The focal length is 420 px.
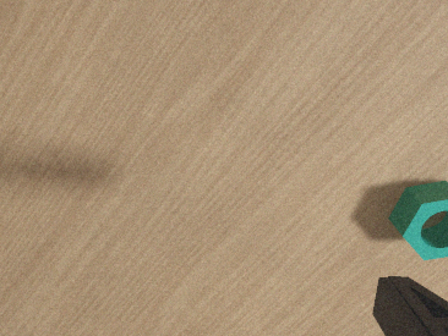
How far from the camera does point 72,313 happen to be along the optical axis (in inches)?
5.83

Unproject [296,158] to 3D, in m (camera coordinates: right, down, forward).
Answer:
(0.021, -0.003, 0.128)

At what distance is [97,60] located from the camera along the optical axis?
0.112 meters

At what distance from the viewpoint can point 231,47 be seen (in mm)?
113

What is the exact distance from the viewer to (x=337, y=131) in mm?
125

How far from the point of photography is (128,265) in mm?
141

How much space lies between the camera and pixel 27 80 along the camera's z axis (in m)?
0.113

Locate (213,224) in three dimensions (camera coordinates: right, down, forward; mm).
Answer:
(-4, 18, 136)

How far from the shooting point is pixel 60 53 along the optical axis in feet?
0.361

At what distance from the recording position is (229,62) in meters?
0.115

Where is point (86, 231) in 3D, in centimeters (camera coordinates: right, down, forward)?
(-4.5, 2.1, 13.4)

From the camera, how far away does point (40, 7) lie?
105 millimetres
